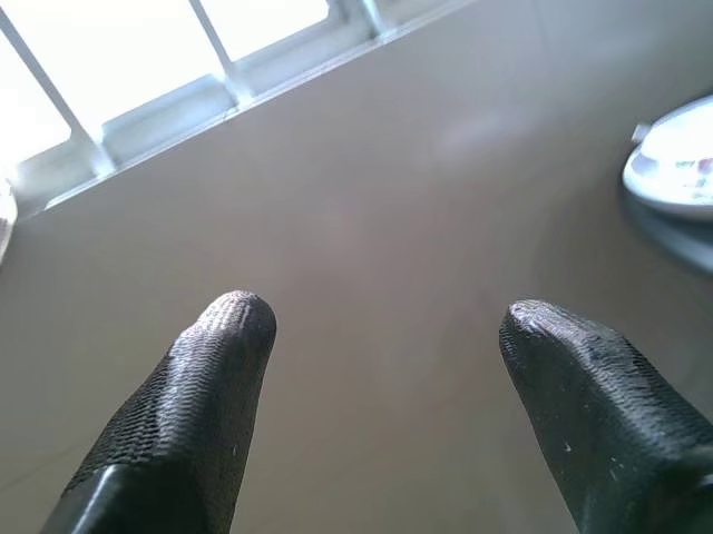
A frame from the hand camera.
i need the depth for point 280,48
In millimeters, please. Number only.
518
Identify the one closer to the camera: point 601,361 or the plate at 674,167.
point 601,361
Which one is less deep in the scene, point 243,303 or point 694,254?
point 243,303
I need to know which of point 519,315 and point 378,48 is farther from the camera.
point 378,48
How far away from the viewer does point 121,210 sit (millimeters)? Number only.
437
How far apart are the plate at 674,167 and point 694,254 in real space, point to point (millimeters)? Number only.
110
